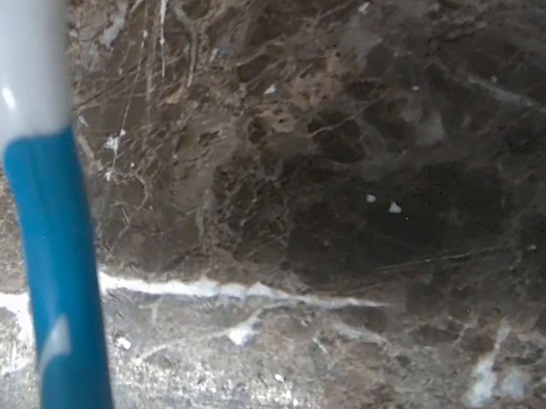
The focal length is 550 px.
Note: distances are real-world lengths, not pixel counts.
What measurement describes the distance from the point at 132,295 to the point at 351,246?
76 mm

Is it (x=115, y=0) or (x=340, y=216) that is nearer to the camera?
(x=115, y=0)

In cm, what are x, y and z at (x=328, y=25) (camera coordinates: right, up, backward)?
(1.7, 5.6, -19.7)

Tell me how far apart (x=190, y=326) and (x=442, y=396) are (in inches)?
3.31

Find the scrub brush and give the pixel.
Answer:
(42, 196)

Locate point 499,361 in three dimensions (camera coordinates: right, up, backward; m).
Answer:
(0.067, -0.046, -0.221)

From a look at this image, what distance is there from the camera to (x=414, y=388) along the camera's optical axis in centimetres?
21.7

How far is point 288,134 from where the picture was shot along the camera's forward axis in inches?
7.83

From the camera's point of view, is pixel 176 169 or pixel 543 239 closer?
pixel 176 169

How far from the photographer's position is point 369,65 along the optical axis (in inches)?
7.93

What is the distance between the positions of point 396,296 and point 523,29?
0.089 m

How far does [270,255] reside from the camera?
203 millimetres

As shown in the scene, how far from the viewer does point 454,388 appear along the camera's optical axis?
0.220 metres

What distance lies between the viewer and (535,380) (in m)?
0.224

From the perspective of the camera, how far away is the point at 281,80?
0.644 ft

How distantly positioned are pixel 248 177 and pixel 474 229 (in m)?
0.073

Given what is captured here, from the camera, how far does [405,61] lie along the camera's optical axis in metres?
0.204
